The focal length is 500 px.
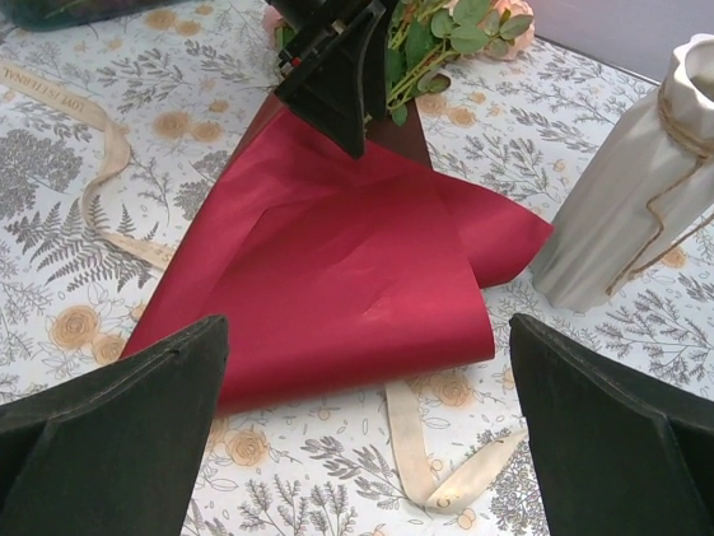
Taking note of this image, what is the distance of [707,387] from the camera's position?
0.42 m

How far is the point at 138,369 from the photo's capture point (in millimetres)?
100

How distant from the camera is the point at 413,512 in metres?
0.38

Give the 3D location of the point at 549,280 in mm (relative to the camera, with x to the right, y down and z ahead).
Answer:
(170, 11, 436)

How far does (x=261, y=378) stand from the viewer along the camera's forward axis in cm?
36.3

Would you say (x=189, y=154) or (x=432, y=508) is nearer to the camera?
(x=432, y=508)

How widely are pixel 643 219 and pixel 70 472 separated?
33.9cm

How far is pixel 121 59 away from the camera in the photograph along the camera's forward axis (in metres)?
0.59

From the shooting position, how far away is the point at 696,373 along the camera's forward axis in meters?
0.43

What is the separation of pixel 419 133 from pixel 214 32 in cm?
29.3

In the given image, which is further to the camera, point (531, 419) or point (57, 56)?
point (57, 56)

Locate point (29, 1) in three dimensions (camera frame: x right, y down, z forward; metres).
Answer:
(-0.376, -0.306, 0.575)

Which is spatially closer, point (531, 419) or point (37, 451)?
point (37, 451)

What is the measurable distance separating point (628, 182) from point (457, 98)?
306 mm

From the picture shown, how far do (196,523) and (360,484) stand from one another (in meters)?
0.12

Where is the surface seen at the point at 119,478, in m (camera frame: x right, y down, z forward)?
(-0.041, 0.036, 0.088)

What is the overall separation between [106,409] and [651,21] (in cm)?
68.5

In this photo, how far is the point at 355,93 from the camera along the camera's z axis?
14.84 inches

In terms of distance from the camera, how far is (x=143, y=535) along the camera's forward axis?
3.81 inches

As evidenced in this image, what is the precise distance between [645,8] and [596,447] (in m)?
0.64

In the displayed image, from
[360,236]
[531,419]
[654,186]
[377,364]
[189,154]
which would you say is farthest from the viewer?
[189,154]

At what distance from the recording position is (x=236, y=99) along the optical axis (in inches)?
22.24

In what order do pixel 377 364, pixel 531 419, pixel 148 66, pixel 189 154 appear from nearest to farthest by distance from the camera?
pixel 531 419, pixel 377 364, pixel 189 154, pixel 148 66
